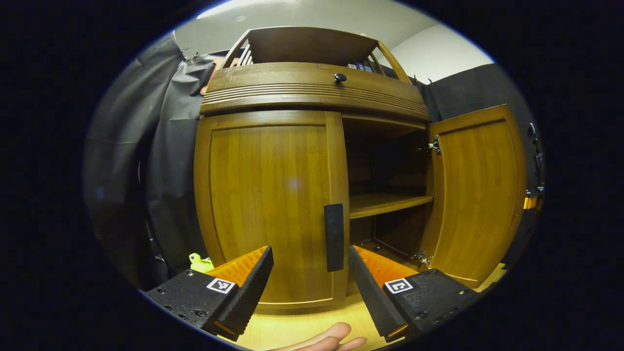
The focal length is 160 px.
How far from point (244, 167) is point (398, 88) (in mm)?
422

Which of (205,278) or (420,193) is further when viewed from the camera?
(420,193)

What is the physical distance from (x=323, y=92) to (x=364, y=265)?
1.007 feet

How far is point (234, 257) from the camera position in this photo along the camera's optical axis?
221 millimetres

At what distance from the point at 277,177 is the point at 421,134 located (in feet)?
1.315

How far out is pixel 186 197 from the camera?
1.593 ft

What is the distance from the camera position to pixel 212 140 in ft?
0.724

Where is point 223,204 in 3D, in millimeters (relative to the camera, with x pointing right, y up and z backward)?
(-143, -47, -221)

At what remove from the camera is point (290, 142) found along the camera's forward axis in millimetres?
248

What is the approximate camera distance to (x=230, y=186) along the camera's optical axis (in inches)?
8.89

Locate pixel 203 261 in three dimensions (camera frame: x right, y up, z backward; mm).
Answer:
(-292, -255, -289)

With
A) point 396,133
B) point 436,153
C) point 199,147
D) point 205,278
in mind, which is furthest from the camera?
point 396,133

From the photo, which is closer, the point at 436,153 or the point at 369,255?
the point at 369,255

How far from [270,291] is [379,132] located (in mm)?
525

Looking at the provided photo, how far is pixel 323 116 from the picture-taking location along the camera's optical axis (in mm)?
259

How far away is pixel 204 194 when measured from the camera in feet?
0.694

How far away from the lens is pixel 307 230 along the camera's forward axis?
247 millimetres

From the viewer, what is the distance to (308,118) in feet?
0.833

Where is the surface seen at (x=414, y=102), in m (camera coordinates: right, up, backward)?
(0.276, 0.231, -0.302)

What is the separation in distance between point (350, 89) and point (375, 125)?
0.363ft

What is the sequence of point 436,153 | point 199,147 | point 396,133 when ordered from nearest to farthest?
1. point 199,147
2. point 436,153
3. point 396,133

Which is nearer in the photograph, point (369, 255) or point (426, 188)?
point (369, 255)

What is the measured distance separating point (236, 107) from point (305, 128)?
0.440ft
